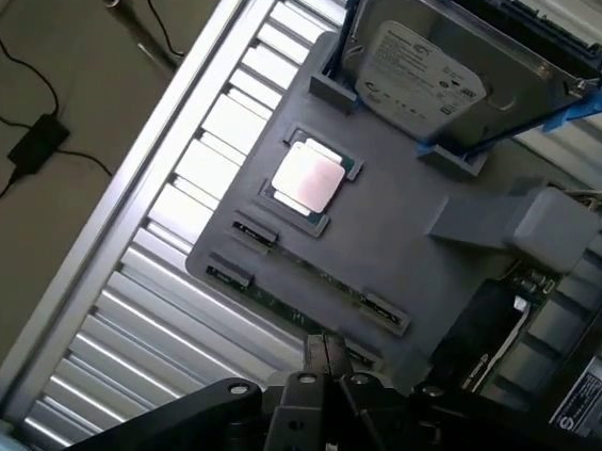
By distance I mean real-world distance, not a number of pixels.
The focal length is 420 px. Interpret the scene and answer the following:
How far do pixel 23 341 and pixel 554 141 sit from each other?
17.19 inches

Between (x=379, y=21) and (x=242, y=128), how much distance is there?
149 millimetres

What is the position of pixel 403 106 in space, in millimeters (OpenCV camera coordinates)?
(64, -74, 264)

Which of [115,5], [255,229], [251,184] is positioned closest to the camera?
[255,229]

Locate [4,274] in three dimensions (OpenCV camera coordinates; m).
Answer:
(-0.872, 0.145, 1.198)

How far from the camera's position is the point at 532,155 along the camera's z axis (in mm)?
313

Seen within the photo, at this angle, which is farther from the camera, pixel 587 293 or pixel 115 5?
pixel 115 5

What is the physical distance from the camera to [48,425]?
32.3 cm

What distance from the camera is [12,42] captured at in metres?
1.176

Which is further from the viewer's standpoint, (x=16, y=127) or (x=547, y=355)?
(x=16, y=127)

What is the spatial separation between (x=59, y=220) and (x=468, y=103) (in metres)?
1.255

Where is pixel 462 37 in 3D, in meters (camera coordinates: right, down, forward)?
(0.065, -0.076, 0.171)

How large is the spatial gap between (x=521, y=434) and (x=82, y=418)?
0.342 m

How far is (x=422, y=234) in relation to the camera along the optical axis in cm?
31.1

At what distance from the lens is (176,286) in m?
0.321

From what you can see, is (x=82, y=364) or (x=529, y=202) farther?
(x=82, y=364)

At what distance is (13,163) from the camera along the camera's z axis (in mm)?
1188

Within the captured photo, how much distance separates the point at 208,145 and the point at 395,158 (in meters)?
0.141

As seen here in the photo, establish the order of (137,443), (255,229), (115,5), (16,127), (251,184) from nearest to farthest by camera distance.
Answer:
1. (137,443)
2. (255,229)
3. (251,184)
4. (115,5)
5. (16,127)

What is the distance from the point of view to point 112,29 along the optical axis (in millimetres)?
1175

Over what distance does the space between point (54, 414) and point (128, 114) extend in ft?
3.332

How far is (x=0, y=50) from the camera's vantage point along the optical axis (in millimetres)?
1178

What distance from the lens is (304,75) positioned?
1.017ft
